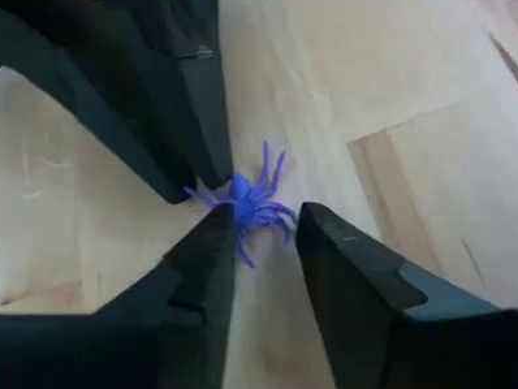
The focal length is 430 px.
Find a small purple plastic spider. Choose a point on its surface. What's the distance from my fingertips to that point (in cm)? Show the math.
Where the fingertips would meet: pixel (278, 230), depth: about 10.9 cm
Small purple plastic spider: pixel (247, 203), depth: about 11.6 cm
Ahead = object depth - fingertip depth = 11.6 - 10.9 = 0.7 cm
Right of the fingertips: about -0.8 cm
Down from the fingertips: about -0.6 cm
Straight-line distance = sqrt(ahead^2 + right^2 + down^2) = sqrt(0.7^2 + (-0.8)^2 + (-0.6)^2) = 1.2 cm
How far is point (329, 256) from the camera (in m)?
0.087
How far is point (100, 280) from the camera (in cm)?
12.7
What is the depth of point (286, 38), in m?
0.133
